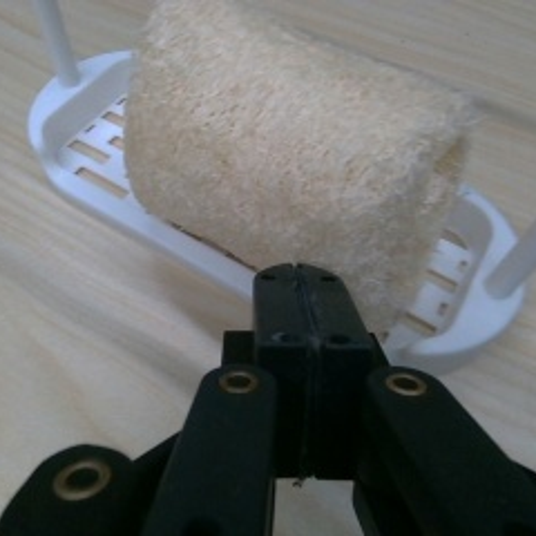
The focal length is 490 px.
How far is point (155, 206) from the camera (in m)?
0.134
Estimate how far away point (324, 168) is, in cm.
10.1
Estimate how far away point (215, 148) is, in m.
0.112
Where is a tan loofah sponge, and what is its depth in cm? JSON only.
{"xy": [293, 139], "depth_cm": 10.4}
